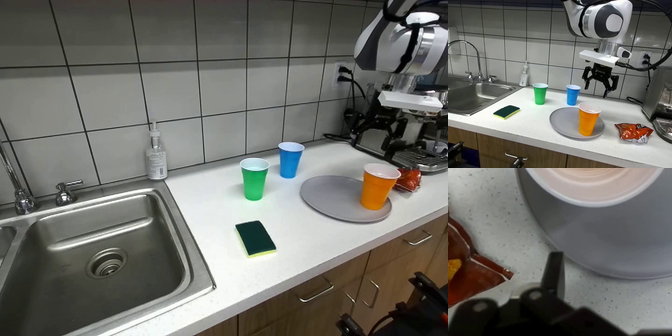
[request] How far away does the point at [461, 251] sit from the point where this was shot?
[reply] 28.6 cm
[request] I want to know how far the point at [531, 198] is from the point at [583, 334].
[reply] 22.2 cm
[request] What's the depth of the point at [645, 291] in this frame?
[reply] 36.1 cm
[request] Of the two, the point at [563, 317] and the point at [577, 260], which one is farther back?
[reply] The point at [577, 260]
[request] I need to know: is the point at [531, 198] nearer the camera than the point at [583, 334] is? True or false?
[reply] False
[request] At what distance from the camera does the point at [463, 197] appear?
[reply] 30.3 cm
